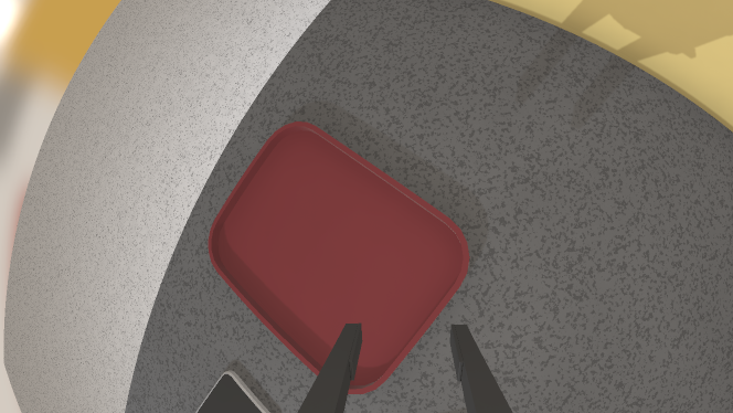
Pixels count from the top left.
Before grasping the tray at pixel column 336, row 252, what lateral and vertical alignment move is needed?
left: 55 mm; up: 8 mm
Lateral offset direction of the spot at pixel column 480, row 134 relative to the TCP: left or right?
right
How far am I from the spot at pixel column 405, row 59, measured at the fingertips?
232 mm
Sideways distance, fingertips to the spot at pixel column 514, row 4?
right: 106 mm
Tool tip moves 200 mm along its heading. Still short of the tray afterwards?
no
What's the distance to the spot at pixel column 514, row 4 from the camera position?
275 mm
